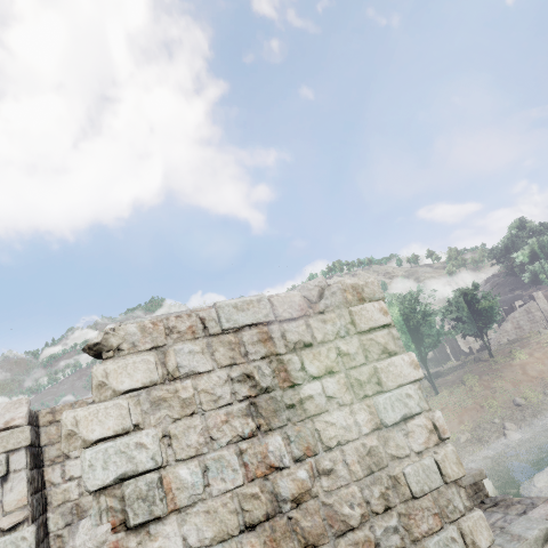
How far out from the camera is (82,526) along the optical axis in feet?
10.8

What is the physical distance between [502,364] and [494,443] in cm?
1402

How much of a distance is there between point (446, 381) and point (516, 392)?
27.4ft

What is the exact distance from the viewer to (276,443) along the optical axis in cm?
424

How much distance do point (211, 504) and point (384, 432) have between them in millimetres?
2370

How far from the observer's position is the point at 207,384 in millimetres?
4215

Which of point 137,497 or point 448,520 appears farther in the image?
point 448,520

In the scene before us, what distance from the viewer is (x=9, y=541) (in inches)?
218

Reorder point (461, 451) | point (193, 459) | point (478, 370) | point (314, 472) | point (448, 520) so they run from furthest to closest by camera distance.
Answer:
point (478, 370), point (461, 451), point (448, 520), point (314, 472), point (193, 459)

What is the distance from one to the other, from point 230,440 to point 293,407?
2.93ft

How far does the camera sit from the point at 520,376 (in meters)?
41.3

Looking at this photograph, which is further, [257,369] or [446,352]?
[446,352]

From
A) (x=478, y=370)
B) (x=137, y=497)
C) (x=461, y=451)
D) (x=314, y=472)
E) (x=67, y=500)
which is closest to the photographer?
(x=137, y=497)

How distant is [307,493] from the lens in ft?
13.6

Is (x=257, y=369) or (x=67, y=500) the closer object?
(x=257, y=369)

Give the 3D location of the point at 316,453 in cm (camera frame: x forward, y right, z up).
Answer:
(437, 49, -216)

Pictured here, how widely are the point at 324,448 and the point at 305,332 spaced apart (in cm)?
143

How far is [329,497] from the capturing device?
4.21 metres

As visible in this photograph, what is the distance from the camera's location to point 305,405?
4567 millimetres

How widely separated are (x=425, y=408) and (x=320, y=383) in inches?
64.7

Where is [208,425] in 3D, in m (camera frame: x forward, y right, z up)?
(4.03, -0.75, -1.71)

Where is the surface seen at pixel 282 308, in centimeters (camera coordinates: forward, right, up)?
(504, 10, -51)

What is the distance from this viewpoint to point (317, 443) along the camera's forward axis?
4428 millimetres
